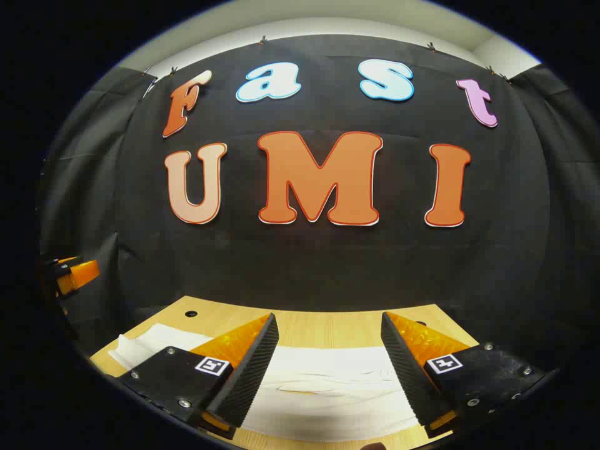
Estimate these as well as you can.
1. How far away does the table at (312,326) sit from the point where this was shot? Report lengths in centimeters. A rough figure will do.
61 centimeters
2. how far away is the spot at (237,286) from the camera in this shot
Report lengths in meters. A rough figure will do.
0.72 meters
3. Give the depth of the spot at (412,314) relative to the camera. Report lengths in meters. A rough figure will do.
0.62 meters
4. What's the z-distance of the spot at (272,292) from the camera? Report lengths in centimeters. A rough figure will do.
71 centimeters
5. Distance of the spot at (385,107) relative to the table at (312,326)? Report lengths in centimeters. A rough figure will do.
88 centimeters
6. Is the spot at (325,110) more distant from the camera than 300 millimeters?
Yes
